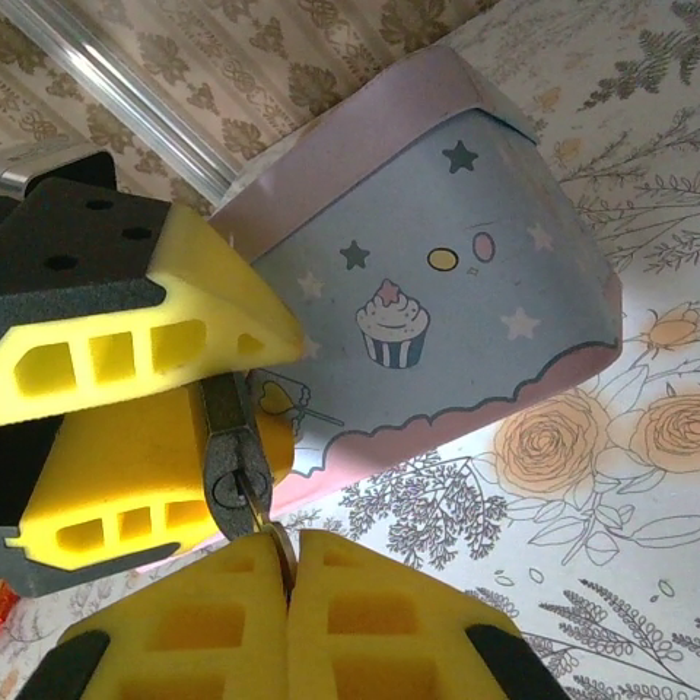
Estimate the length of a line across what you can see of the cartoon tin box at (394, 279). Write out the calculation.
True size: about 7.6 cm
Edges: (322, 119), (464, 434)
Apparent size = sqrt((464 - 322)^2 + (434 - 119)^2) = 346 px
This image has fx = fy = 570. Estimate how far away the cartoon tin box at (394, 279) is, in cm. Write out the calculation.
Distance from the camera = focal length * true size / apparent size = 570 * 7.6 / 346 = 12.5 cm
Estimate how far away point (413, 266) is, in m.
0.121
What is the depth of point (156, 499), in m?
0.123
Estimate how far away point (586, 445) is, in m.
0.185
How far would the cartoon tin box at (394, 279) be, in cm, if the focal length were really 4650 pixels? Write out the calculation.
Distance from the camera = focal length * true size / apparent size = 4650 * 7.6 / 346 = 102.1 cm
